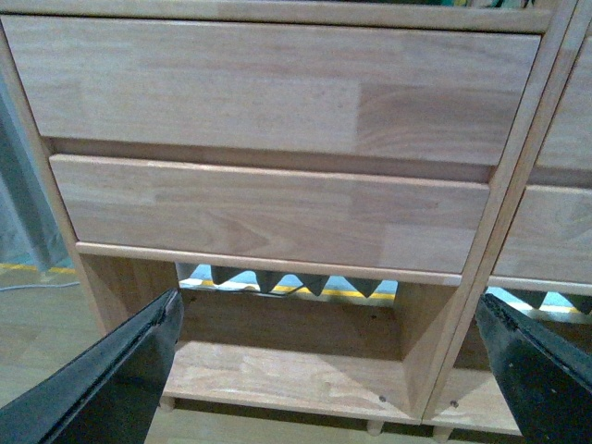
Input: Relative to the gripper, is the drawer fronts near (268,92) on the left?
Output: yes
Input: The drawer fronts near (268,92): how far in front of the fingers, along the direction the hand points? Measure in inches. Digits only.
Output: 13.3
